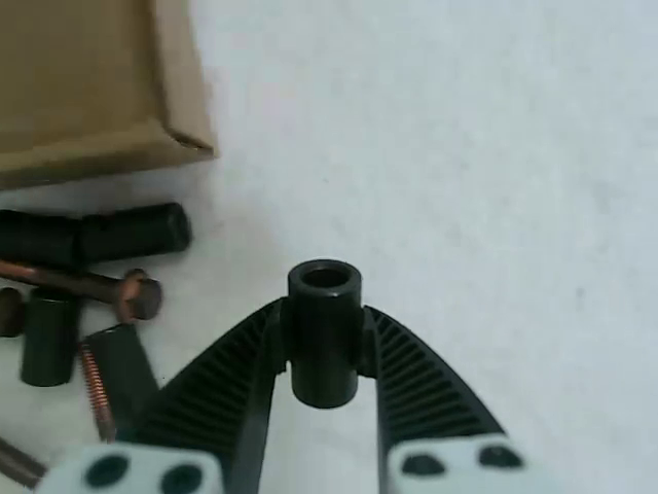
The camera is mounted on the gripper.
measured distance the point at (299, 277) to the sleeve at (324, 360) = 2.3cm.
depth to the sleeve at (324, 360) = 12.1cm.
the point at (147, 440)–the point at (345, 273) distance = 6.3cm.
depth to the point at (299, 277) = 12.2cm.
